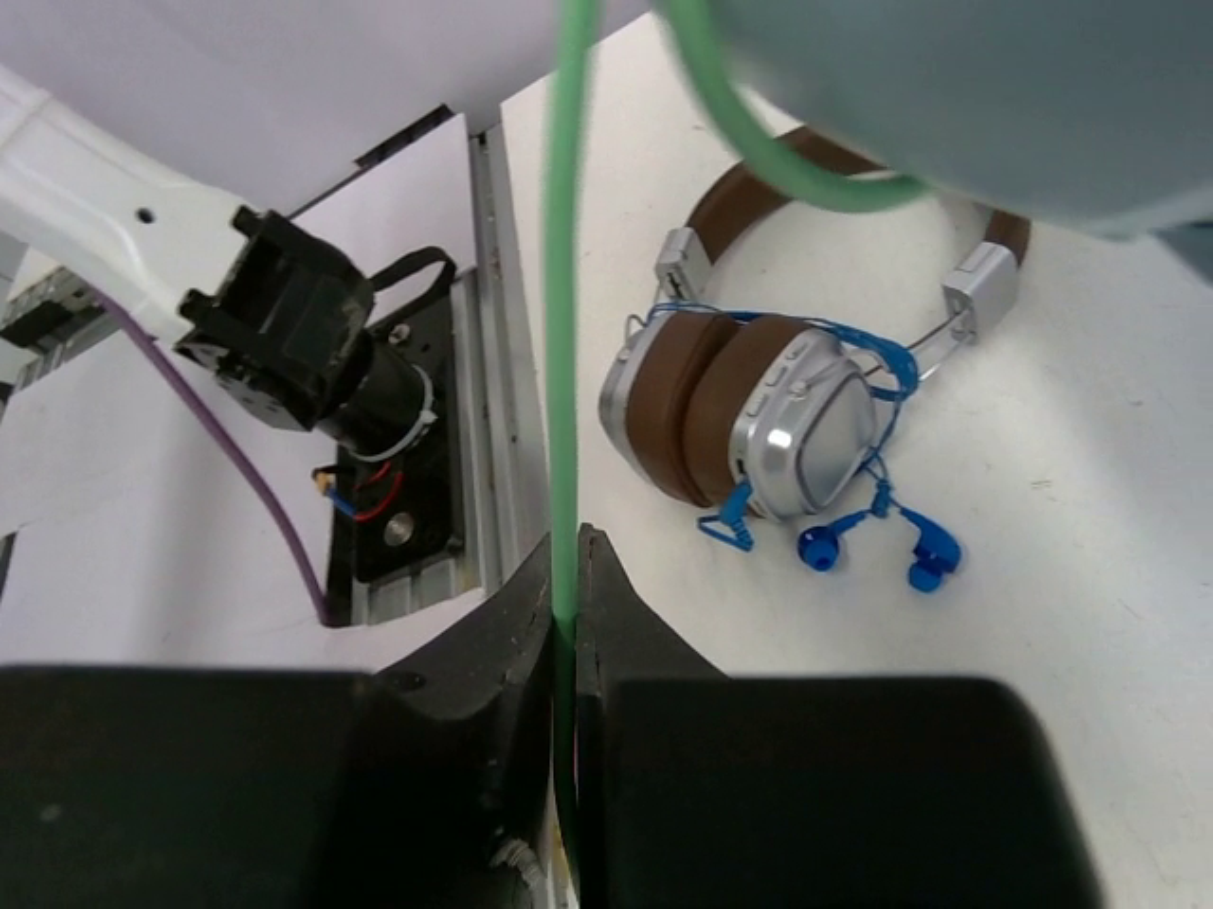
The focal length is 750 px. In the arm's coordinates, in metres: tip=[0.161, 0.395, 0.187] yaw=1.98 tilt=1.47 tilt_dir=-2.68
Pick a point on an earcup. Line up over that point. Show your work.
Earcup: pixel (688, 341)
Spot straight below the gripper: (792, 729)
Error right in the image ≈ -0.004 m
Error up in the image ≈ 0.131 m
Image right, in the arm's axes = (cos(yaw), sin(yaw)) = (cos(1.98), sin(1.98)) = (-0.398, 0.917)
Image up, in the arm's axes = (-sin(yaw), cos(yaw)) = (-0.917, -0.398)
Move = error right × image right + error up × image up = -0.004 × (-0.398, 0.917) + 0.131 × (-0.917, -0.398) = (-0.119, -0.056) m
New position = tip + move = (0.161, 0.395) + (-0.119, -0.056) = (0.042, 0.339) m
Length of the move = √((-0.119)² + (-0.056)²) = 0.132 m
Lined up before moving (within 0.02 m)? 0.132 ≥ 0.02, so no
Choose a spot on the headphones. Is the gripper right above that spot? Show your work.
Headphones: pixel (743, 411)
Spot straight below the gripper: (792, 729)
Error right in the image ≈ 0.014 m, after correcting for the viewing angle (in raw pixels, the point is left of the landing spot)
Error up in the image ≈ 0.093 m
Image right, in the arm's axes = (cos(yaw), sin(yaw)) = (cos(1.98), sin(1.98)) = (-0.398, 0.917)
Image up, in the arm's axes = (-sin(yaw), cos(yaw)) = (-0.917, -0.398)
Move = error right × image right + error up × image up = 0.014 × (-0.398, 0.917) + 0.093 × (-0.917, -0.398) = (-0.091, -0.024) m
New position = tip + move = (0.161, 0.395) + (-0.091, -0.024) = (0.070, 0.371) m
Length of the move = √((-0.091)² + (-0.024)²) = 0.094 m
Lined up (within 0.02 m)? 0.094 ≥ 0.02, so no
